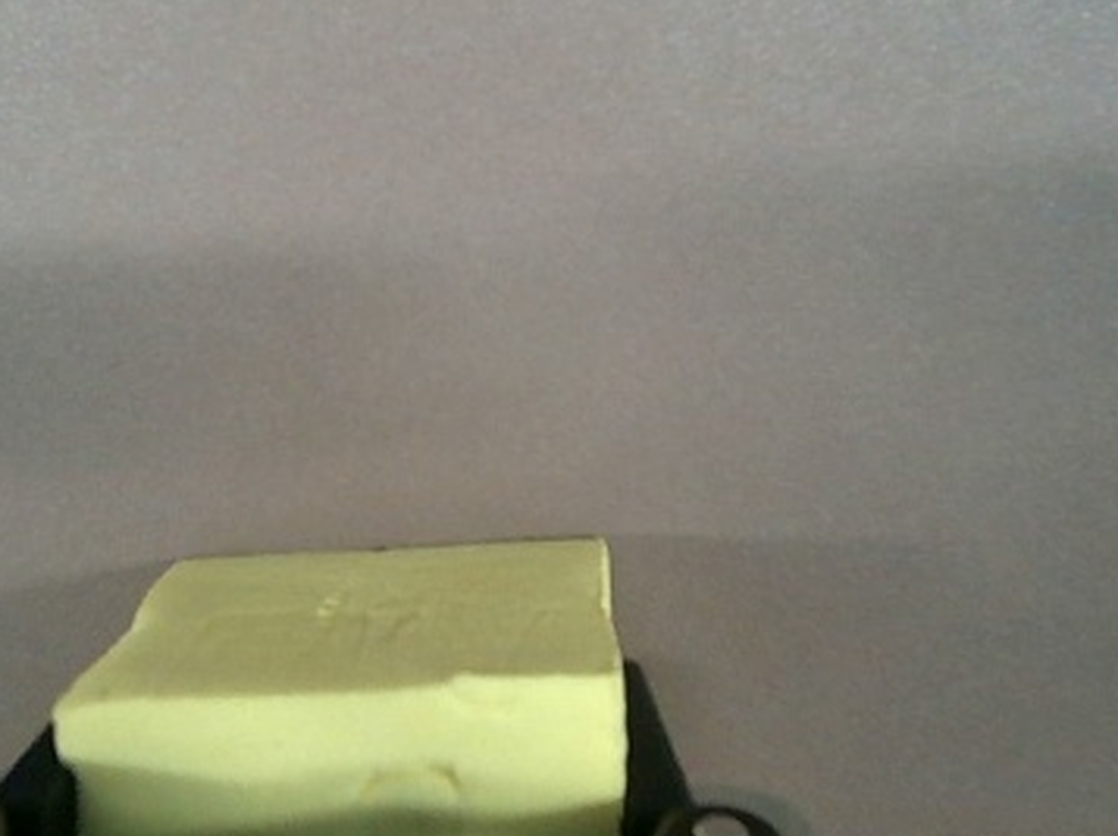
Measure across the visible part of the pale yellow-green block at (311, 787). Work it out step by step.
Physical span ≈ 5.4 cm
Opposite edges: (79, 787), (621, 787)
Span in pixels = 621 - 79 = 542 px
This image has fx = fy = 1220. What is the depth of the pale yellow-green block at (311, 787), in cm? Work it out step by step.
Distance from the camera = focal length * physical span / span in pixels = 1220 * 5.4 / 542 = 12.2 cm
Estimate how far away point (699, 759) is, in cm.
17.8
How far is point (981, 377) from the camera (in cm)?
16.7
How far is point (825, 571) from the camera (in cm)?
17.3
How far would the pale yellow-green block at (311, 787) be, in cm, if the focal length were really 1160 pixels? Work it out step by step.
Distance from the camera = focal length * physical span / span in pixels = 1160 * 5.4 / 542 = 11.6 cm
